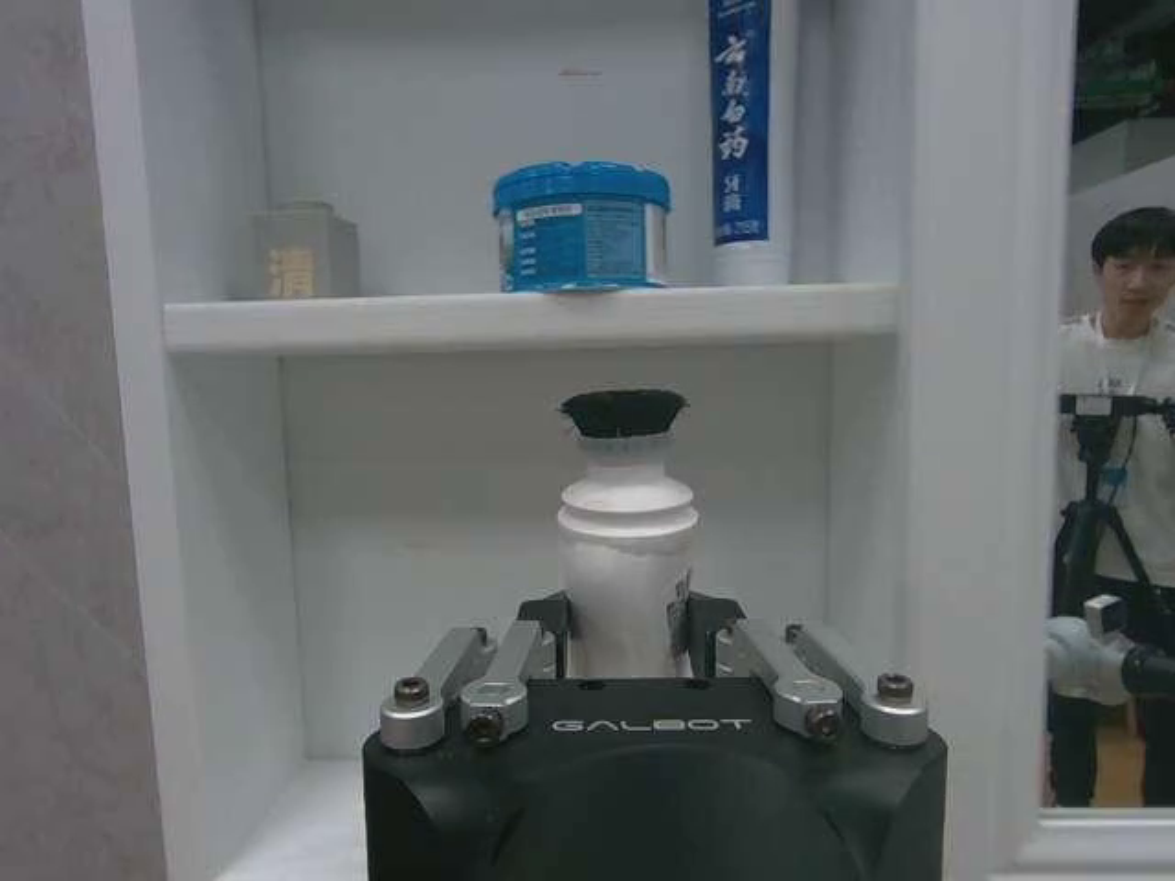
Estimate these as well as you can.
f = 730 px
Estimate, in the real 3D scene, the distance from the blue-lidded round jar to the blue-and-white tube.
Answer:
10.3 cm
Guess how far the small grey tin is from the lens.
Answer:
28.8 cm
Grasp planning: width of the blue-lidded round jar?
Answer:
5.8 cm
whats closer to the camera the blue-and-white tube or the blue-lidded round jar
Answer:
the blue-lidded round jar
